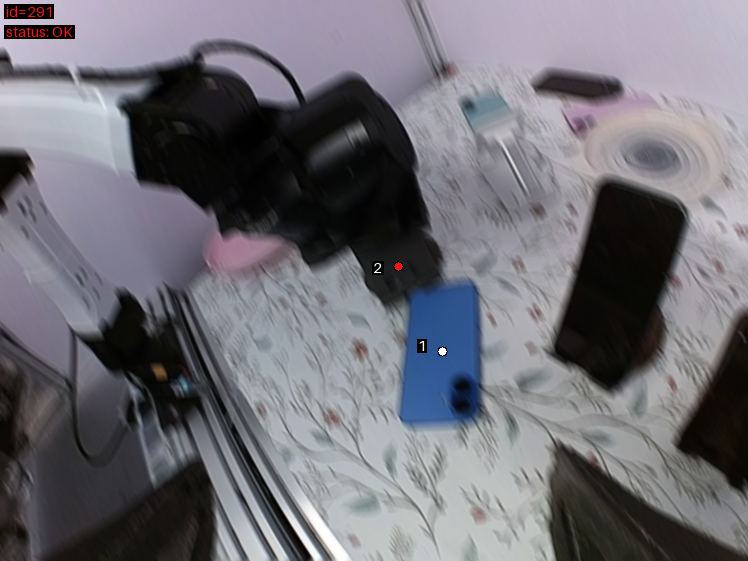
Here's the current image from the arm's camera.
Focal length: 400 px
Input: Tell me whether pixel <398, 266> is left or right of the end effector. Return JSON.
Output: {"result": "right"}
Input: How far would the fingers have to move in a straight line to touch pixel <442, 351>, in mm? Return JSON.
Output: {"result_mm": 270}
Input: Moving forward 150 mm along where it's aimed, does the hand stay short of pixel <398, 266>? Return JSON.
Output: {"result": true}
